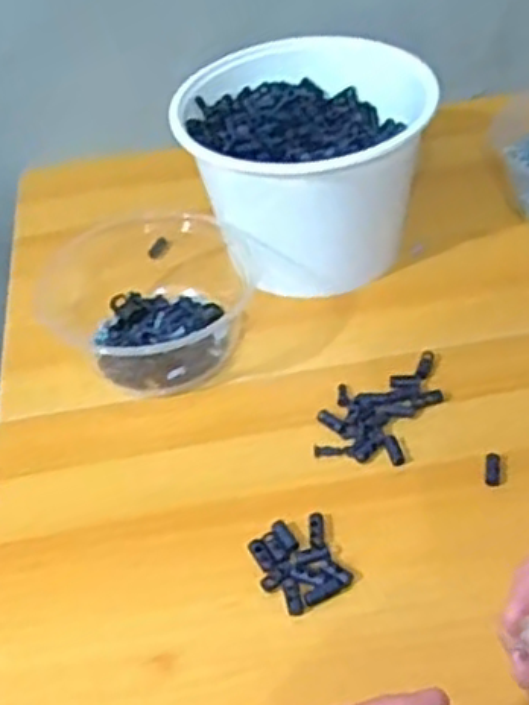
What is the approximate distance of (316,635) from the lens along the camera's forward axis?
43.5 cm

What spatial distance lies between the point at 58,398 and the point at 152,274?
12.7 centimetres

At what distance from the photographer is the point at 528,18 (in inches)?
28.47

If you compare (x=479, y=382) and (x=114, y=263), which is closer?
(x=479, y=382)

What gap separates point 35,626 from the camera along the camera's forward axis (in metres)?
0.447

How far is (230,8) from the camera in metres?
0.701

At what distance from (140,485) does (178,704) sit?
13.0 cm

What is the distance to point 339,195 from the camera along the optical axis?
22.27 inches

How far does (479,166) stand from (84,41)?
0.313 meters

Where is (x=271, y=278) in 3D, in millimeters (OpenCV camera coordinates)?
(4, -46, 598)

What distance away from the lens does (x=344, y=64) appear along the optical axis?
63.2 cm

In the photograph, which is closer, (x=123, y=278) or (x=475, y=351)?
(x=475, y=351)

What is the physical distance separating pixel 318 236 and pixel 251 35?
8.59 inches

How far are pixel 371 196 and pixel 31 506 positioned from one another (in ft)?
0.902

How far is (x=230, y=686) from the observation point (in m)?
0.423

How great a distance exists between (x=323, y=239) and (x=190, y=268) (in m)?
0.111

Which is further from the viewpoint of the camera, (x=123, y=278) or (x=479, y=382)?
(x=123, y=278)

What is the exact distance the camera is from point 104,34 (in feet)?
2.372

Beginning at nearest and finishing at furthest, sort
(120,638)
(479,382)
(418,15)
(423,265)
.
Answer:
(120,638) → (479,382) → (423,265) → (418,15)

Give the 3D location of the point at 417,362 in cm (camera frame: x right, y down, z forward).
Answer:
(9.1, 0.6, 55.4)

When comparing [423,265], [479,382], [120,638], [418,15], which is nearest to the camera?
[120,638]

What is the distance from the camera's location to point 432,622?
1.417ft

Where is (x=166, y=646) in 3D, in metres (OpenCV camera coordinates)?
(-0.047, 0.141, 0.437)
